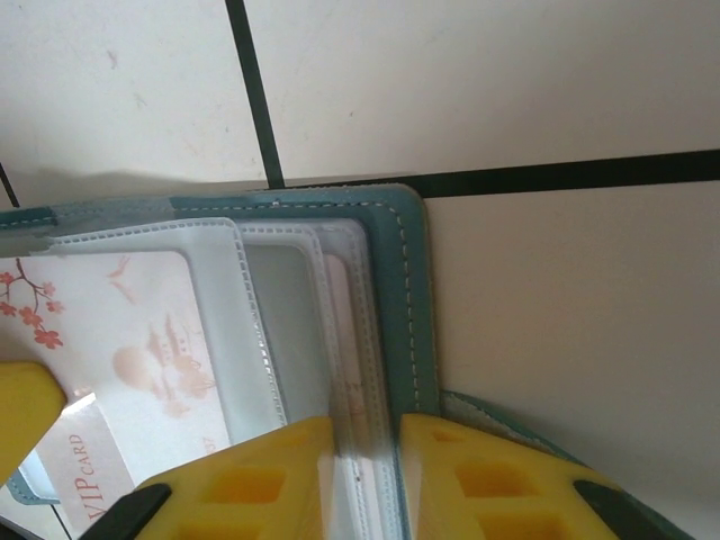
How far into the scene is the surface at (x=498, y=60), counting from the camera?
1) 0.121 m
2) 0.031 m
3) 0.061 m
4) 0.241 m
3)
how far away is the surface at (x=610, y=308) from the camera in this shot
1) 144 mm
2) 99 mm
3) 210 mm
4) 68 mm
4)
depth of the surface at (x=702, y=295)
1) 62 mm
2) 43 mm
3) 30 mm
1)
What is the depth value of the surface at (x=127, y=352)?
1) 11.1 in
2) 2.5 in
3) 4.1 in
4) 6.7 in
3)
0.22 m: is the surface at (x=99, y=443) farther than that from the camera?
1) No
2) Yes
1)
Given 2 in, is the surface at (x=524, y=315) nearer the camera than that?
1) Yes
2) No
2)
